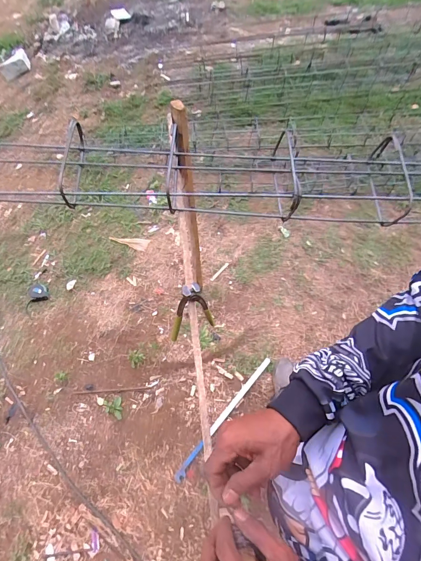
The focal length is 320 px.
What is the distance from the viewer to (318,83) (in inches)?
86.19

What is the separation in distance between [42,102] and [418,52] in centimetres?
252.1

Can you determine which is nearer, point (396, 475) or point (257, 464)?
point (396, 475)

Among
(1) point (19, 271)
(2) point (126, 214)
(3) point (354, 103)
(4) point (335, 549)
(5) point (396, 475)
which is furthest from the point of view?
(3) point (354, 103)

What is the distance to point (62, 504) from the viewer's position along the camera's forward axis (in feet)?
3.58

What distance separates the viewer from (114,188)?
6.442 ft

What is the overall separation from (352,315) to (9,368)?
161.2cm

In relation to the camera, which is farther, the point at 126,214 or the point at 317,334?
the point at 126,214

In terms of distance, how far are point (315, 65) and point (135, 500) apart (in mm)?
2665

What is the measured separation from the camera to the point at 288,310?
60.17 inches

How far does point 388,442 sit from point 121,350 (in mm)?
1228

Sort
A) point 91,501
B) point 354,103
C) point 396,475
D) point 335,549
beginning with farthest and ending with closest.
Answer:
point 354,103 → point 91,501 → point 335,549 → point 396,475

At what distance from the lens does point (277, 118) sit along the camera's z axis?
7.173 feet

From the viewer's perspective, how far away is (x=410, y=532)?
227 mm

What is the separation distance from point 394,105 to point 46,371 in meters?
2.59

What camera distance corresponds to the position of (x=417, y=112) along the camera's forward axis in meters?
2.15

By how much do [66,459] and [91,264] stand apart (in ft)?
3.06

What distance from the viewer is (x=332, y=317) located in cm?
152.0

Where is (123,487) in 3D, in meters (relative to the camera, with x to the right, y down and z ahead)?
(-0.337, 0.800, 1.122)

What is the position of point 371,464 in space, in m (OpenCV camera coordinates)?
(0.147, 0.170, 0.284)

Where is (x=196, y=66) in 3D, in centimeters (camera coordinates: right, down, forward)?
(-10.8, -142.8, 228.5)

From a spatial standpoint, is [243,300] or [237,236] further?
[237,236]

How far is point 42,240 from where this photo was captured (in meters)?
1.76
